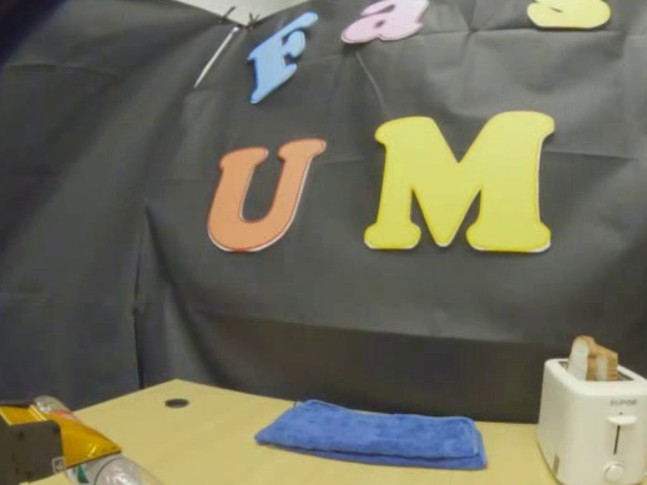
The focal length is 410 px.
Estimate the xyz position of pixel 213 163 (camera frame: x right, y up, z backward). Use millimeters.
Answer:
(-338, 270, -1170)

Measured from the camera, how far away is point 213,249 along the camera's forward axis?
1088mm

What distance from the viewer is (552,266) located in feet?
2.00

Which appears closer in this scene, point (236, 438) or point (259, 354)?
point (236, 438)

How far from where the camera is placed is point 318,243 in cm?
90.9

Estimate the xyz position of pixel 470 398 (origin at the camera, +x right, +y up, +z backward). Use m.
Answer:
(0.268, -0.329, -0.681)

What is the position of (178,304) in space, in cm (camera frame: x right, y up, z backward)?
(-43.9, -16.8, -116.2)

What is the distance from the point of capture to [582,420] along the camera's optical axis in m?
0.36

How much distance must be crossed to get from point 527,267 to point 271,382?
0.66 metres

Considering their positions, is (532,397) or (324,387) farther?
(324,387)

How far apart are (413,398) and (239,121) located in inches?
37.99

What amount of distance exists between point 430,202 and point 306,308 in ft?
1.19

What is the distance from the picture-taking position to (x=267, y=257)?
98.0cm

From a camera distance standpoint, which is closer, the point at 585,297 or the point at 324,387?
the point at 585,297

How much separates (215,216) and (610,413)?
1.04m

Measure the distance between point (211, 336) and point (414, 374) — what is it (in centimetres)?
57.8

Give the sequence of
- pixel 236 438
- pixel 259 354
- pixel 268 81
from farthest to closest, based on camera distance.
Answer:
pixel 268 81, pixel 259 354, pixel 236 438

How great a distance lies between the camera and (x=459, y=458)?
502 millimetres

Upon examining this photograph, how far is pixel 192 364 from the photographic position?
1134 mm

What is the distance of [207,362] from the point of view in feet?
3.56

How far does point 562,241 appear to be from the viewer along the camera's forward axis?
1.996 ft

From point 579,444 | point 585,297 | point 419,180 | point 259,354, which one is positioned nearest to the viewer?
point 579,444

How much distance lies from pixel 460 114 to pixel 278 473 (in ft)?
2.57
